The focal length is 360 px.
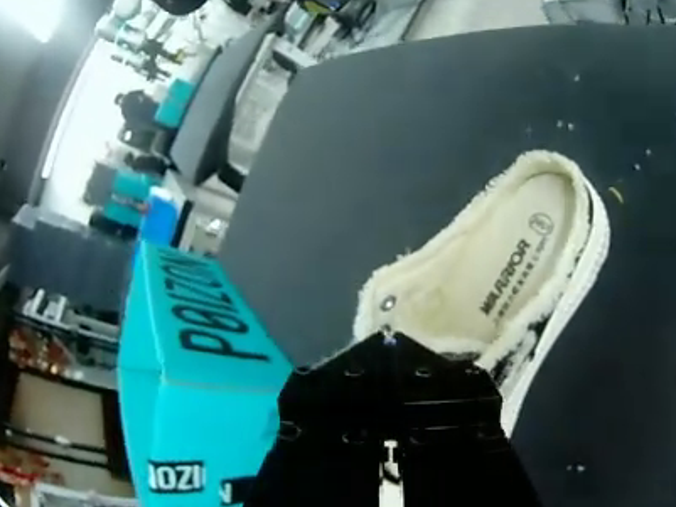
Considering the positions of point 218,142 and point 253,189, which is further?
point 218,142

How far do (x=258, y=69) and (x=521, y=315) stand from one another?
1.255 meters

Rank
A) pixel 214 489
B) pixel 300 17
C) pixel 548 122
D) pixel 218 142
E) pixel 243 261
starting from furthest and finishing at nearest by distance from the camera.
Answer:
pixel 300 17 > pixel 218 142 > pixel 243 261 > pixel 214 489 > pixel 548 122

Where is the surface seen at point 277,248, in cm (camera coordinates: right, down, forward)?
(-8.4, -0.6, 48.8)

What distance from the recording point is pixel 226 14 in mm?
3458

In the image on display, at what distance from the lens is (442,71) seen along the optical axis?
1.049ft

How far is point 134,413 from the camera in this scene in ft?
1.666

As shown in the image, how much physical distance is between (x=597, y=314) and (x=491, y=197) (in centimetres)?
9.8

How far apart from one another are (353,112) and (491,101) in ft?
0.683

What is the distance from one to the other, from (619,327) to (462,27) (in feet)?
5.330

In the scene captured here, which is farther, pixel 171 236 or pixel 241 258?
pixel 171 236

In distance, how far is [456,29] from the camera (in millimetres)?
1349

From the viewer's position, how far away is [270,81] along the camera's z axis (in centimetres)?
276.6

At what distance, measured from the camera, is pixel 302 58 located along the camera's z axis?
1.215 metres

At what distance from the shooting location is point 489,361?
0.413 feet

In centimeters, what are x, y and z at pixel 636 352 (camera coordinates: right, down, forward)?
(16.3, 6.3, 14.3)

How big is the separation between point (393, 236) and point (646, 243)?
0.697ft

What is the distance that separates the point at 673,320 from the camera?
0.421 feet

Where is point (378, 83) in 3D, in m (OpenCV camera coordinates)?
(0.046, -0.210, 0.405)

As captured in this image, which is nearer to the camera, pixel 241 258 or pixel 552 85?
pixel 552 85

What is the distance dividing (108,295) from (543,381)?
1.755m

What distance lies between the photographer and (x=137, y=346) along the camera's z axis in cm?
62.5

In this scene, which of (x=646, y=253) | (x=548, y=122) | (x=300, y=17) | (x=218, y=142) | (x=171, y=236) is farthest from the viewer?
(x=300, y=17)
